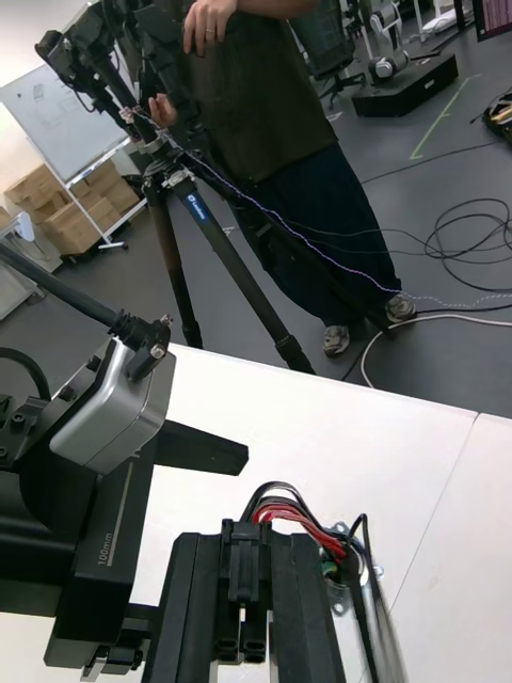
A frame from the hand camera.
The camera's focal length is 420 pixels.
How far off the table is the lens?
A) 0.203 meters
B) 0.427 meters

B

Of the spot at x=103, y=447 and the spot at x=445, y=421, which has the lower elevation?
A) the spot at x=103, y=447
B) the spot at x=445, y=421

B

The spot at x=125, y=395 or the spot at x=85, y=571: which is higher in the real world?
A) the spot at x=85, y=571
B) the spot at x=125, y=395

B

